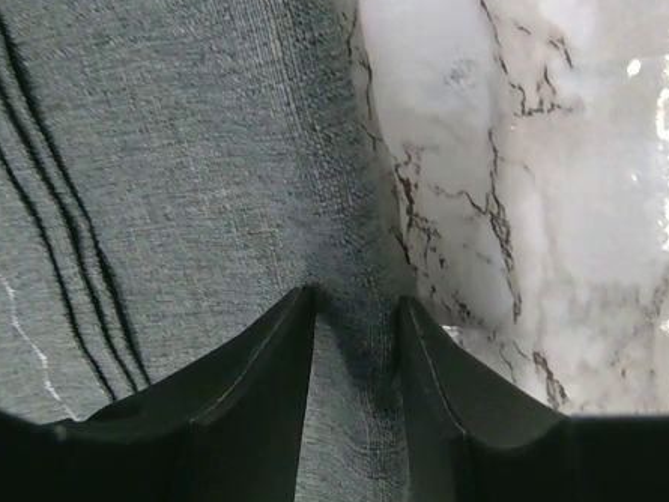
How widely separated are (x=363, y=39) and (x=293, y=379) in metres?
0.077

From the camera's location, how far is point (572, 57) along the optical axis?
118mm

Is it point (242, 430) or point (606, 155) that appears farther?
point (606, 155)

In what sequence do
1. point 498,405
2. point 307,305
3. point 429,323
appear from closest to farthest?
1. point 498,405
2. point 429,323
3. point 307,305

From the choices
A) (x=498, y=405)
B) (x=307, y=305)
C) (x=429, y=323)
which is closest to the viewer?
(x=498, y=405)

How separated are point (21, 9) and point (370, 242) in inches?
4.05

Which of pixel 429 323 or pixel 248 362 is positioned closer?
pixel 248 362

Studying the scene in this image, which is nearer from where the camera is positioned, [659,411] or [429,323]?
[429,323]

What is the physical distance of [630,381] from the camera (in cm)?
14.2

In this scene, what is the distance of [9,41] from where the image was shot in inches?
5.92

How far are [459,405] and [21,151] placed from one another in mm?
136

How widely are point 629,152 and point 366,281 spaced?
6.7 cm

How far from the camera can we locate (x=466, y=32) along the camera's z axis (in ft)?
0.402

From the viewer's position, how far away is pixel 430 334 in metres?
0.111

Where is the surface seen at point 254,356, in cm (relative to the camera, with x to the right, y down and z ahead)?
(-1.3, 1.8, 10.1)

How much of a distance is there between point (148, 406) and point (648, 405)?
4.83 inches

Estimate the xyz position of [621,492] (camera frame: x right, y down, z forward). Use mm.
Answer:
(16, 13, 31)

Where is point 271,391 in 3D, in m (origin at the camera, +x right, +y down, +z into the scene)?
(-0.012, 0.026, 0.111)

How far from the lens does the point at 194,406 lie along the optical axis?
0.264ft

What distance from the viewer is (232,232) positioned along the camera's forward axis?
0.153 meters

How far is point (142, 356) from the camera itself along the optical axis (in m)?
0.176

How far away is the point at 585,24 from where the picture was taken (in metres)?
0.115
